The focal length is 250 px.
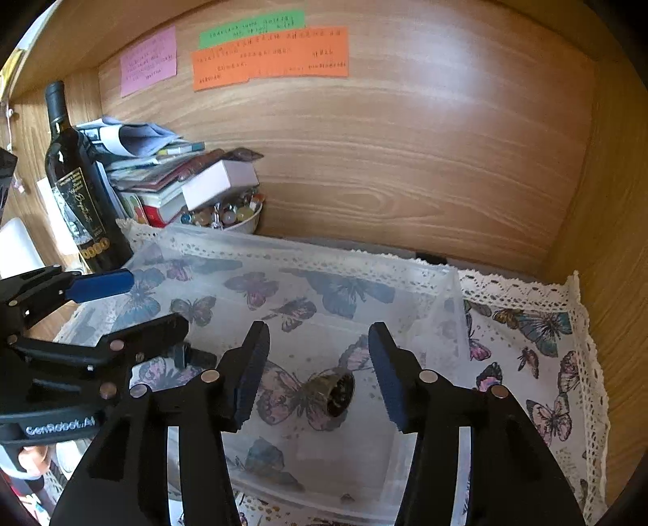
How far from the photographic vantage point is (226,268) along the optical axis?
27.1 cm

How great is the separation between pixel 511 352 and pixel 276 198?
33.5 centimetres

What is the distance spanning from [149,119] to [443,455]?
0.482 metres

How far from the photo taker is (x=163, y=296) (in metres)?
0.233

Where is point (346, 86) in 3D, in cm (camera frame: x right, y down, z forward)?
(3.0, -19.5, 21.5)

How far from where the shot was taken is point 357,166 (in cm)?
27.4

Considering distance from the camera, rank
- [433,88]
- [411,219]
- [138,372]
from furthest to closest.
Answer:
[411,219], [433,88], [138,372]

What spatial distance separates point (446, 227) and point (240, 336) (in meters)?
0.269

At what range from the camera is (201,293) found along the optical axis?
242 mm

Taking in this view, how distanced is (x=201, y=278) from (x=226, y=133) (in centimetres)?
19.4

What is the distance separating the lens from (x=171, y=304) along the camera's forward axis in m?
0.227

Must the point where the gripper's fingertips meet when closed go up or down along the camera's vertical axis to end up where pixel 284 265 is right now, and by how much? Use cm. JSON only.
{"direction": "up", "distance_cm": 4.0}

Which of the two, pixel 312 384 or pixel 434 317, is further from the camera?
pixel 434 317

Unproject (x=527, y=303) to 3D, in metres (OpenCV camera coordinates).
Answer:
(0.238, 0.040, 0.210)

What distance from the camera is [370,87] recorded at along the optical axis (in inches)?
8.24

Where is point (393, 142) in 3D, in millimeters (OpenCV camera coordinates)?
(83, -140, 244)

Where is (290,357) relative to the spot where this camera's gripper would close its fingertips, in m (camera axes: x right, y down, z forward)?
(-0.024, 0.035, 0.062)

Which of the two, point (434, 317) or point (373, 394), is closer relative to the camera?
point (373, 394)

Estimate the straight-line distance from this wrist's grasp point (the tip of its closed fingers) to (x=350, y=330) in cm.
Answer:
8.9

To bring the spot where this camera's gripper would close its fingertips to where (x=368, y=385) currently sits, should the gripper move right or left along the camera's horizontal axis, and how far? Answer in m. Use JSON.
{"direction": "right", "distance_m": 0.037}

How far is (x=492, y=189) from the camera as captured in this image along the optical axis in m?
0.236

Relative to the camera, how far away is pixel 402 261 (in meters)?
0.252

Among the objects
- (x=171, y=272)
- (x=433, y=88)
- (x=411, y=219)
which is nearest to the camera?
(x=433, y=88)

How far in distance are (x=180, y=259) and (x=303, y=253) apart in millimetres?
151

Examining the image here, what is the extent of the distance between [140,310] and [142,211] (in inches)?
4.99

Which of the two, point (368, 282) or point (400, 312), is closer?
point (400, 312)

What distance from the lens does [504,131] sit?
0.188 metres
